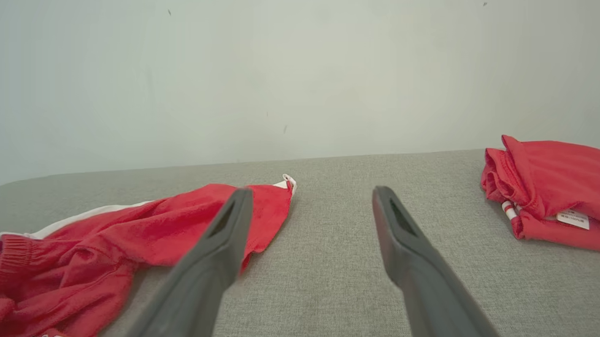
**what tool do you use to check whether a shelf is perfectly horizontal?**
a spirit level

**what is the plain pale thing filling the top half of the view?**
a blank wall

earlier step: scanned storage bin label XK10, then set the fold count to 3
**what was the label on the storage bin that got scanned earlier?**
XK10

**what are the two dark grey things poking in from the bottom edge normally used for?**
they're gripper fingers, used for grabbing and holding objects.

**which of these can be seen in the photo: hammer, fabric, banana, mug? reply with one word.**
fabric

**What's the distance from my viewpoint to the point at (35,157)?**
0.777 m.

